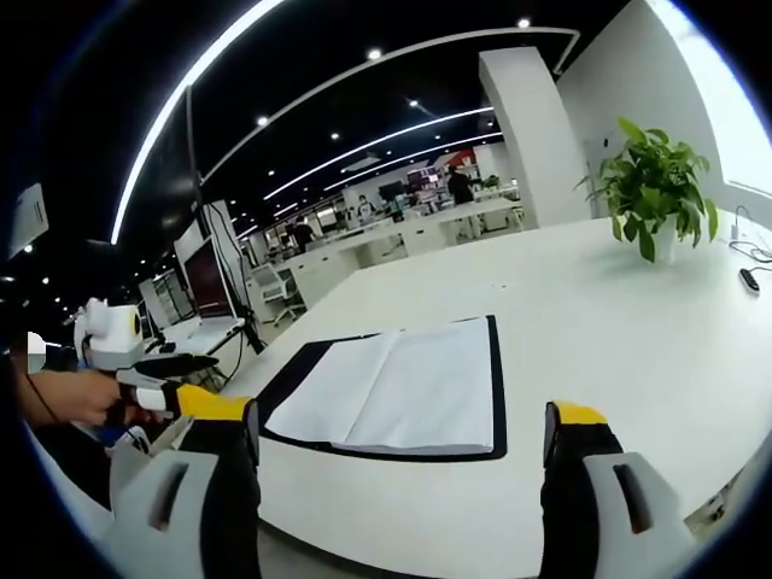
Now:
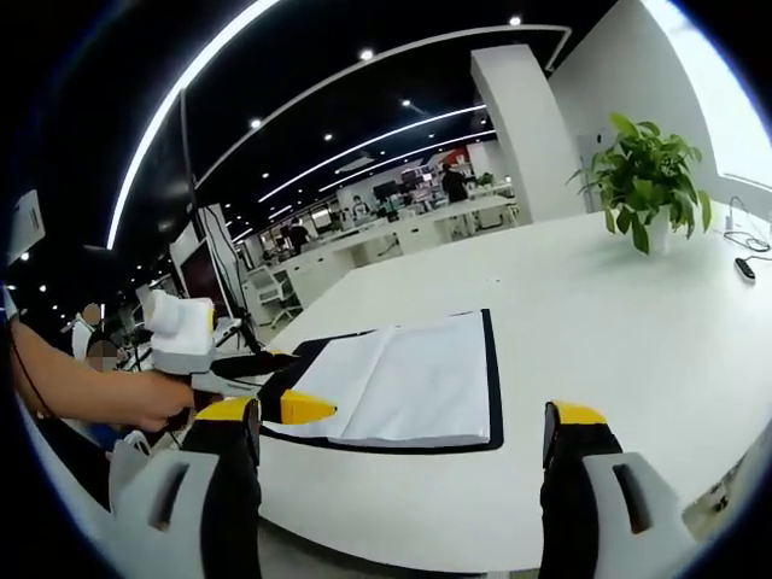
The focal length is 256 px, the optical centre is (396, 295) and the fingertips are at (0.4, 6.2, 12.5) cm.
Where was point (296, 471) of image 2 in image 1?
[298, 475]
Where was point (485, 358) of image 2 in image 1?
[490, 366]
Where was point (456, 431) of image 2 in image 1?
[460, 439]
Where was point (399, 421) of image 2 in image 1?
[403, 428]
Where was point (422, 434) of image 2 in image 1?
[426, 442]
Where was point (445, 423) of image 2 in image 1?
[449, 432]
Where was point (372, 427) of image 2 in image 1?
[376, 434]
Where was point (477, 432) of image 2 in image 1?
[480, 441]
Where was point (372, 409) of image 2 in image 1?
[375, 415]
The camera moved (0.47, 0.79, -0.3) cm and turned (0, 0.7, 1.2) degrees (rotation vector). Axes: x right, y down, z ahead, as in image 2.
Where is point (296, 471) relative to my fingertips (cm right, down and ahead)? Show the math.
In image 1: (298, 475)
Lens distortion: too large to triangulate
Estimated depth ≈ 26.3 cm
Right of the camera ≈ -13.5 cm
Down from the camera ≈ 23.5 cm
Offset = (right, down, depth) - fingertips = (-13.5, 23.5, 26.3) - (0.4, 6.2, 12.5) = (-13.9, 17.3, 13.8) cm
Between the fingers? no
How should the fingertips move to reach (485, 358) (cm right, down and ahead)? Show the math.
In image 1: (490, 366)
Lens distortion: small
With the camera's turn undone = (490, 366) rotated by (0, -0.7, -1.2) degrees = (488, 364)
Parallax in y = 364 - 358 = 6 px, too small to triangulate
Estimated depth ≈ 35.1 cm
Right of the camera ≈ 13.0 cm
Down from the camera ≈ 9.3 cm
Offset = (right, down, depth) - fingertips = (13.0, 9.3, 35.1) - (0.4, 6.2, 12.5) = (12.6, 3.1, 22.6) cm
Between the fingers? no
